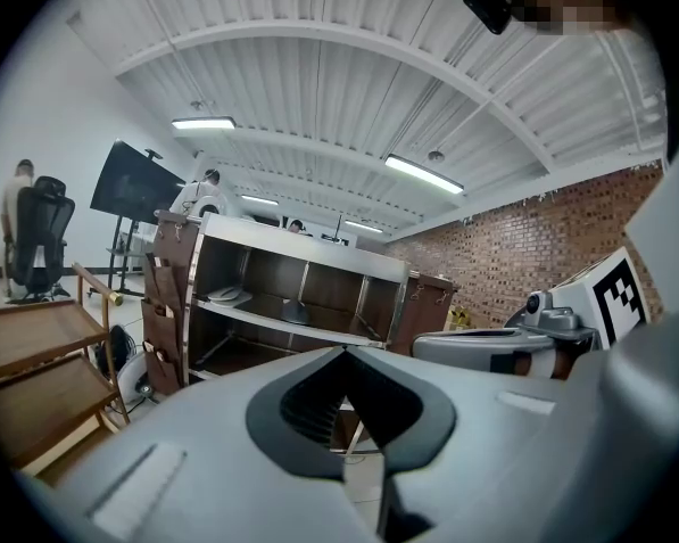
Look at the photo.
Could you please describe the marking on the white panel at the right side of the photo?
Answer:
It has a black and white marker pattern made of square blocks.
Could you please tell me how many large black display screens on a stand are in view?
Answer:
There is one large black screen on a stand.
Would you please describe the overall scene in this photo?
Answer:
This is a wide-angle view of an indoor workspace, with a grey gripper in the foreground and a brown and white shelving unit beyond it. A wooden cart, an office chair and a screen are on the left, and a few people are in the background. Bright lights hang from a white ceiling overhead.
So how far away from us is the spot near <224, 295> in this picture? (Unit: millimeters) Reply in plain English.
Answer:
About 578mm from the camera.
